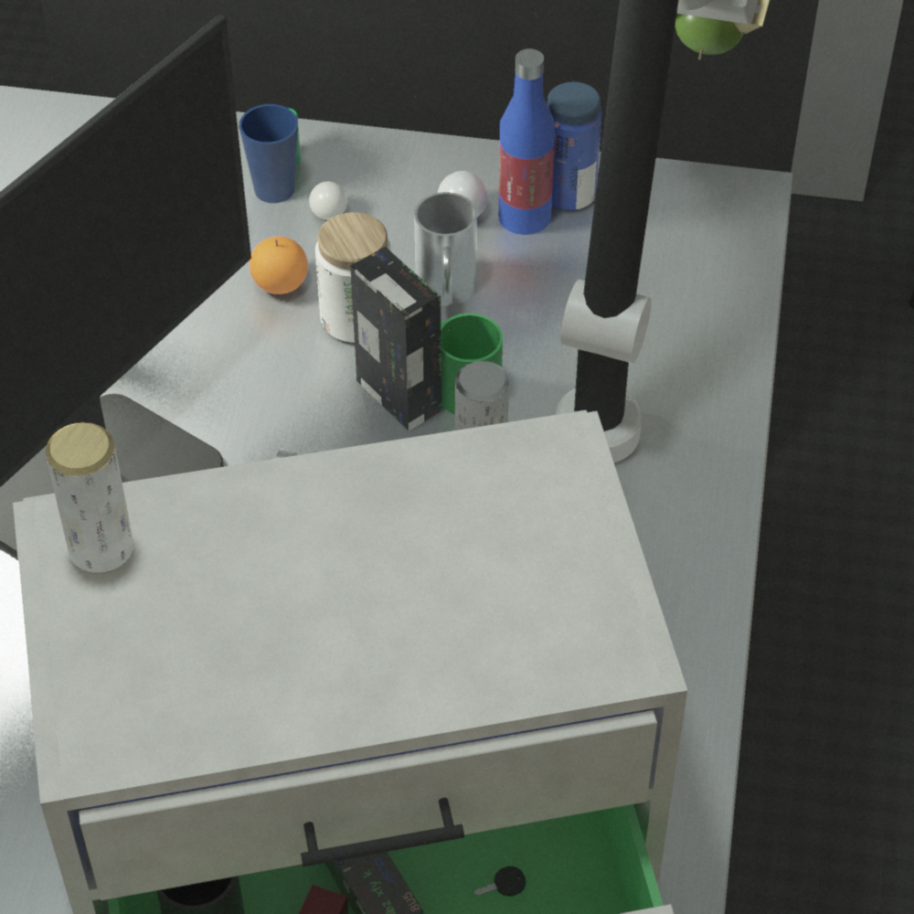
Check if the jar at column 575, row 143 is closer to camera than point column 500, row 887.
No.

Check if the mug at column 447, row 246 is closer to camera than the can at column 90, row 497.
No.

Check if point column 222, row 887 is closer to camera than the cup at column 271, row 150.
Yes.

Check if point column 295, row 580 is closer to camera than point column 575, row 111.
Yes.

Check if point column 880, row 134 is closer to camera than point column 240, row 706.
No.

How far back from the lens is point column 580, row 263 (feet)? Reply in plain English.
Point column 580, row 263 is at a depth of 7.8 feet.

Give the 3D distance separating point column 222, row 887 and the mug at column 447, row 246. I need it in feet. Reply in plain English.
A straight line from point column 222, row 887 to the mug at column 447, row 246 would be 2.5 feet long.

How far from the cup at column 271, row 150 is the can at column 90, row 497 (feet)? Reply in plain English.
The segment joining the can at column 90, row 497 and the cup at column 271, row 150 has a length of 2.7 feet.

